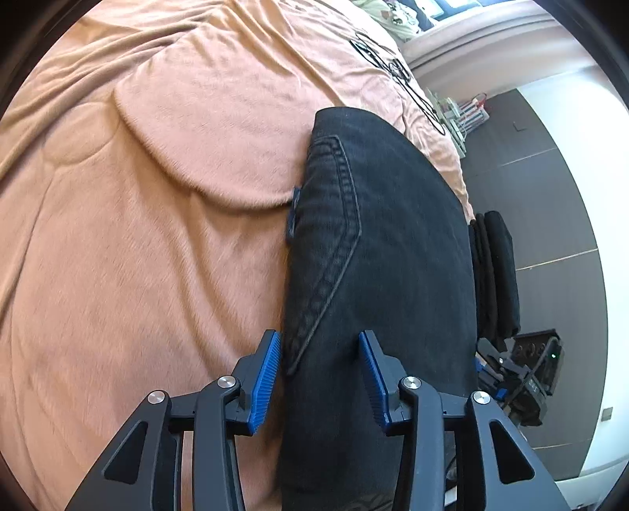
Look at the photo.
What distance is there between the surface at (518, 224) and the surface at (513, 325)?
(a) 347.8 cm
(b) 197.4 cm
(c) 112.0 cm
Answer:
c
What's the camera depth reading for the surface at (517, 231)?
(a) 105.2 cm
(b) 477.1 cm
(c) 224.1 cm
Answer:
a
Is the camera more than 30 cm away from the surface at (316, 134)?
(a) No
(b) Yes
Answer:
a
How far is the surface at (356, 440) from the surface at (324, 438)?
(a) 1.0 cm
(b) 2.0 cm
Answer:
b
